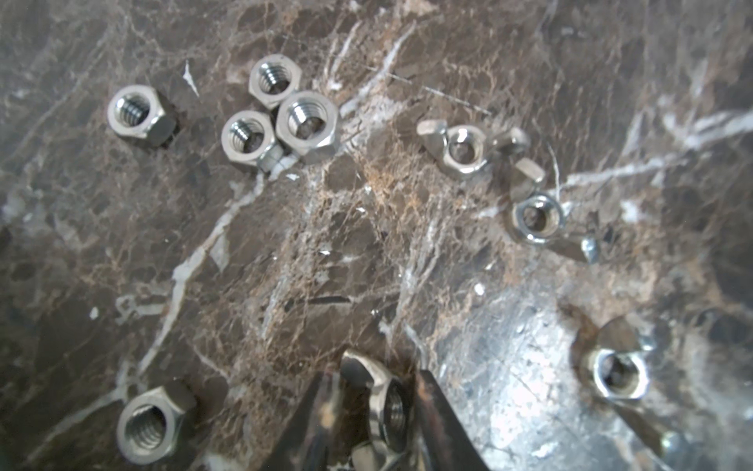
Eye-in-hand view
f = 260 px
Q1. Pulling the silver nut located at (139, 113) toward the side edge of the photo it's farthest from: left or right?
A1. right

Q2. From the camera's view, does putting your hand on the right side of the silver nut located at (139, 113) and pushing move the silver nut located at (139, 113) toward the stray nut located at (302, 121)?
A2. no

